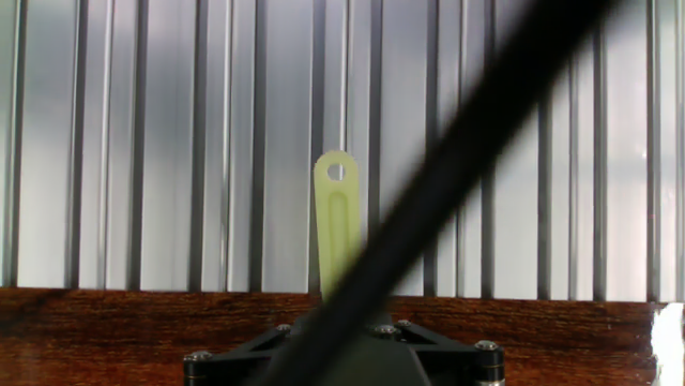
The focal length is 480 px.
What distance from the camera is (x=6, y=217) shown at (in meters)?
0.318

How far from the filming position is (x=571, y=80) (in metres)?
0.338

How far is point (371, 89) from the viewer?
13.04 inches

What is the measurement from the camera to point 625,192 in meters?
0.340

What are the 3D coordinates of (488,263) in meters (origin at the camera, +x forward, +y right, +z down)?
(0.335, 0.098, 0.044)

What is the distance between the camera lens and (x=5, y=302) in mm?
315

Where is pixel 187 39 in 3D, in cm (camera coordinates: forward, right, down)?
(32.5, -10.6, -10.7)

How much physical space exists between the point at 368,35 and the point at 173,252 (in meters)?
0.197

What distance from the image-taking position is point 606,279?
13.36 inches

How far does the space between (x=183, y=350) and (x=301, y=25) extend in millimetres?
231

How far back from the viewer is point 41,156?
320 mm

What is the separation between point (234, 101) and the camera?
0.326 metres

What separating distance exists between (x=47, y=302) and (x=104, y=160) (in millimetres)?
100

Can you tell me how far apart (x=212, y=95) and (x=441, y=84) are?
156 millimetres

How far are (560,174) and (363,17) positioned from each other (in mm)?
174

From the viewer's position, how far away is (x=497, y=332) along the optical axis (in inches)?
13.12

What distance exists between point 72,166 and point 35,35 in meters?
0.090

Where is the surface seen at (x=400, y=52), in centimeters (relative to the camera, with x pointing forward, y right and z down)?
(33.2, 3.7, -10.1)
